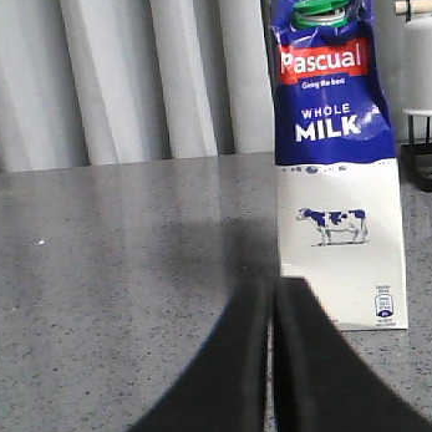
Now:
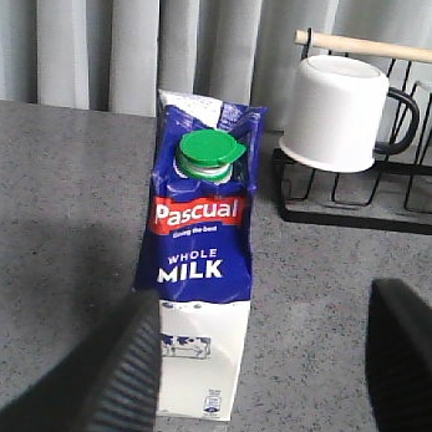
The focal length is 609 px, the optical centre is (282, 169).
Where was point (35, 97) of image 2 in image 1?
[170, 155]
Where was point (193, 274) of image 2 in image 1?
[331, 132]
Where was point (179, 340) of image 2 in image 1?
[332, 218]
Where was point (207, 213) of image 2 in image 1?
[331, 64]
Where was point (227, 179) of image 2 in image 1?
[344, 24]
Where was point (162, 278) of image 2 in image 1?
[300, 135]
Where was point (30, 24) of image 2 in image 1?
[157, 87]
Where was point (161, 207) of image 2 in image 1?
[285, 55]
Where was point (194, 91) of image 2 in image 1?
hidden
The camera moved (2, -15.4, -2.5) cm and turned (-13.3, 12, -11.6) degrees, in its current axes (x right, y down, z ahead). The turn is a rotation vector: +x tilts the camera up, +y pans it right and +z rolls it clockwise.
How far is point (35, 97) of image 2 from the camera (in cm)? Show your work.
Match in image 1: (170, 155)
Lens distortion: small
Without the rotation = (170, 155) rotated by (13.3, -12, 11.6) degrees = (45, -34)
Shift in y = -34 − 97 = -131 px
Pixels from centre = -34 − 169 = -203 px
Depth = (focal length × move down − pixels from centre × move ahead) / shift = (609 × (-15.4) − (-203) × (-2.5)) / (-131) = (-9378.6 − 507.5) / (-131) = -9886.1 / (-131) = 75.5 cm
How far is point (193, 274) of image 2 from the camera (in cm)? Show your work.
Match in image 1: (331, 132)
Lens distortion: small
Without the rotation = (331, 132) rotated by (13.3, -12, 11.6) degrees = (224, -17)
Shift in y = -17 − 274 = -291 px
Pixels from centre = -17 − 169 = -186 px
Depth = (focal length × move down − pixels from centre × move ahead) / shift = (609 × (-15.4) − (-186) × (-2.5)) / (-291) = (-9378.6 − 465) / (-291) = -9843.6 / (-291) = 33.8 cm
